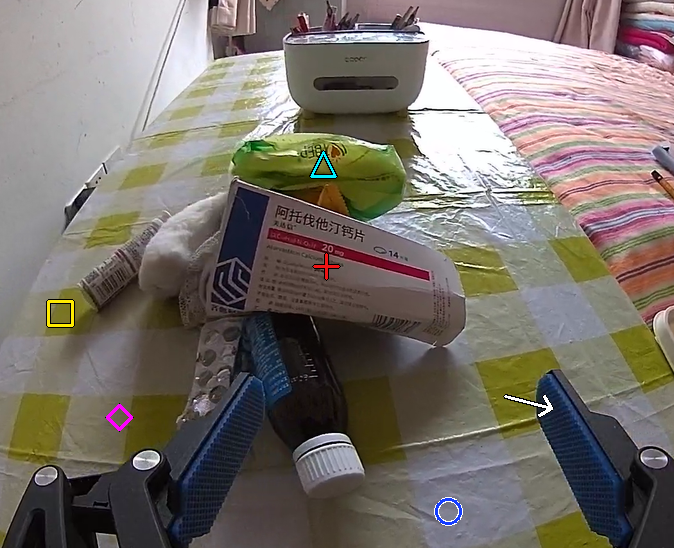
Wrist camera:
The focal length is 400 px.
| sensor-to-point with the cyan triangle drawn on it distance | 10.8 inches |
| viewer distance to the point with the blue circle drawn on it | 6.7 inches |
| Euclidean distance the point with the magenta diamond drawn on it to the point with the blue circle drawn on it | 8.1 inches |
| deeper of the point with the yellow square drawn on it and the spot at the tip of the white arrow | the point with the yellow square drawn on it |
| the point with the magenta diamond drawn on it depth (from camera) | 8.6 inches |
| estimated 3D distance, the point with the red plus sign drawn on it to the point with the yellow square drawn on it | 10.0 inches |
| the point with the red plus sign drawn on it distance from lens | 8.7 inches |
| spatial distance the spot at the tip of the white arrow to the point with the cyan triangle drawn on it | 8.8 inches |
